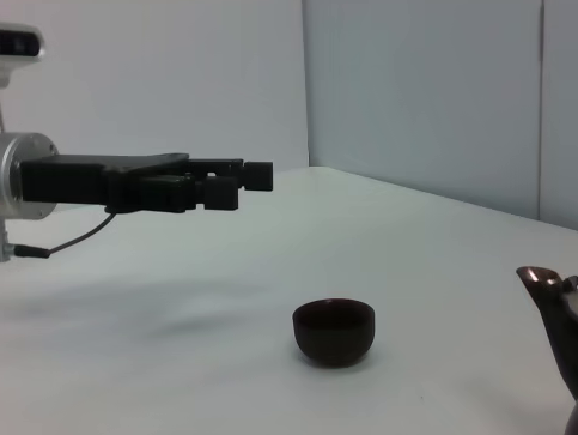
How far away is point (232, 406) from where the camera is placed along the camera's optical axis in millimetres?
401

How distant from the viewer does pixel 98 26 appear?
2.702 ft

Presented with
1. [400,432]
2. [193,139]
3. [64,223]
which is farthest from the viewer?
[193,139]

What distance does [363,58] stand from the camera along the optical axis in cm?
87.6

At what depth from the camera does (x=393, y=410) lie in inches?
15.29

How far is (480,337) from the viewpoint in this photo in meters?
0.47

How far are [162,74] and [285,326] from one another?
18.63 inches

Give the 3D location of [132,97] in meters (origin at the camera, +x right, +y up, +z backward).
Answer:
(-0.187, 0.143, -0.861)

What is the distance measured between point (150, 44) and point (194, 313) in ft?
1.44

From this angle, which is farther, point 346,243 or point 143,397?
point 346,243

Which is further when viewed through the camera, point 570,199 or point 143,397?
point 570,199

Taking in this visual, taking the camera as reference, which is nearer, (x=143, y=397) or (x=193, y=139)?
(x=143, y=397)

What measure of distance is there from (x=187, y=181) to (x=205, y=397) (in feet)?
0.42

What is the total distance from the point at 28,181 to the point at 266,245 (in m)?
0.27

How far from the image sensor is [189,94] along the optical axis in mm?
897

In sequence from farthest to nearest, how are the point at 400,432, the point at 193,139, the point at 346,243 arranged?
the point at 193,139 → the point at 346,243 → the point at 400,432

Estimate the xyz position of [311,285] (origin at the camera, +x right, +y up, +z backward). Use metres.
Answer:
(0.018, -0.054, -0.572)

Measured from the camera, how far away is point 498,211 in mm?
744

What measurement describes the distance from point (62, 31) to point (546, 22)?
0.50 meters

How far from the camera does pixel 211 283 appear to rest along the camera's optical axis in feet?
1.94

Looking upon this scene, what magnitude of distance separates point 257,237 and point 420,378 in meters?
0.31

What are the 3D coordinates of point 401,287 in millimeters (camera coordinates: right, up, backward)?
(86, -53, -558)

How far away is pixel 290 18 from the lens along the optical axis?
946 mm
